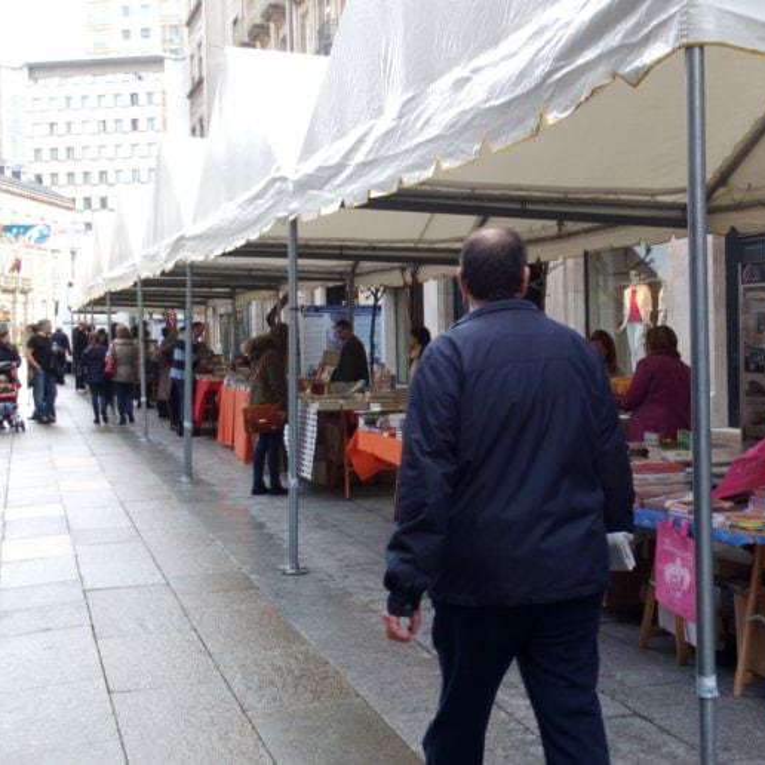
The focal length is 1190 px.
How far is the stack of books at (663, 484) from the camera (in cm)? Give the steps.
Opposite edges: (632, 479), (688, 479)
Real size ~ 28.5 cm
Size in pixels = 688 - 632 = 56 px
Distance = focal length * real size / size in pixels = 1190 * 28.5 / 56 = 605.6 cm
